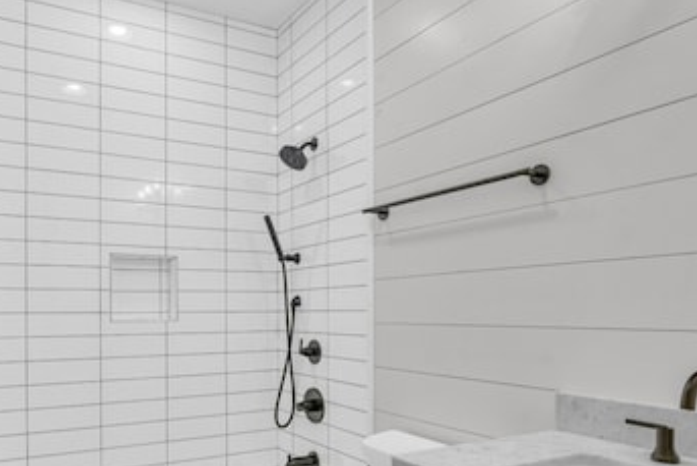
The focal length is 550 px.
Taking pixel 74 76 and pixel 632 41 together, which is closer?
pixel 632 41

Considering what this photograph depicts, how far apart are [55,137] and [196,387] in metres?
1.27

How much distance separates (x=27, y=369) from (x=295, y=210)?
139 centimetres

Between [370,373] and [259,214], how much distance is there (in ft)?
3.43

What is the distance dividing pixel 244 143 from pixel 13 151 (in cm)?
107

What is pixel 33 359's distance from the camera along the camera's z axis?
2.02 meters

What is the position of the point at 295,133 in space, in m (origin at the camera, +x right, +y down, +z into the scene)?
(-0.28, -0.46, 2.70)

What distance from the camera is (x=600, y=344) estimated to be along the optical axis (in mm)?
1415

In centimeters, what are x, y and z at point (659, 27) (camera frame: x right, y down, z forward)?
(64, -42, 140)

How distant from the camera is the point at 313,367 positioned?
8.05 ft

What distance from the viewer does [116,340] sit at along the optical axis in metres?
2.25

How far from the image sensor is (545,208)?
157 cm

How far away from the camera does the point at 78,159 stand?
2.24 metres

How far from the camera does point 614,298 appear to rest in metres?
1.41

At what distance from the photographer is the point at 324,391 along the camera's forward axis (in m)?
2.36

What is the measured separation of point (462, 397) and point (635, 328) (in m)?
0.54

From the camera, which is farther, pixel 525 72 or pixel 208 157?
pixel 208 157

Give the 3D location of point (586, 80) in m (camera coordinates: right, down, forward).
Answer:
(0.55, -0.35, 1.52)

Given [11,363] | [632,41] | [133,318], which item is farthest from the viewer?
[133,318]

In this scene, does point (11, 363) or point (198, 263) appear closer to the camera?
point (11, 363)

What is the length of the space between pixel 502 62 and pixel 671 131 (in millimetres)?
527

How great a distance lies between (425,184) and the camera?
6.35 feet

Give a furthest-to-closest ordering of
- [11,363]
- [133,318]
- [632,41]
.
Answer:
1. [133,318]
2. [11,363]
3. [632,41]
